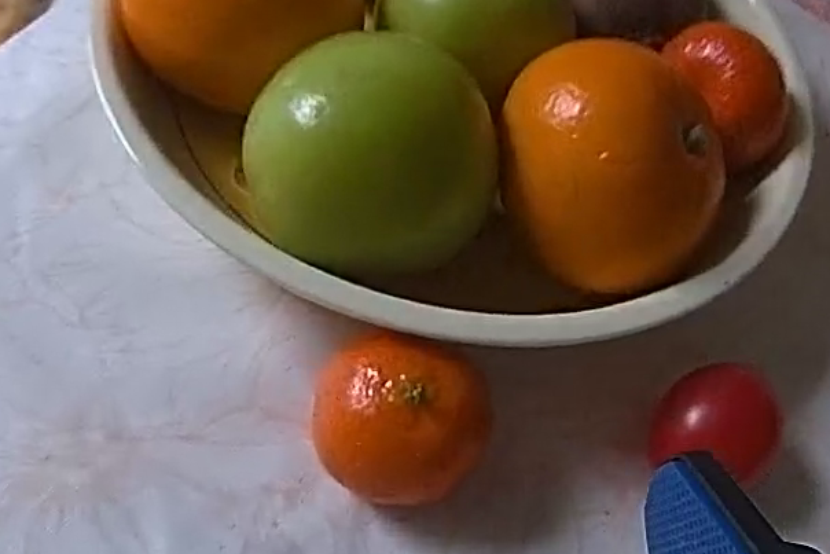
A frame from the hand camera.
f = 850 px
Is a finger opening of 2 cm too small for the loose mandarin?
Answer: yes
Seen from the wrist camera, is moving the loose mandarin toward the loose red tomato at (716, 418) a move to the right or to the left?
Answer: right
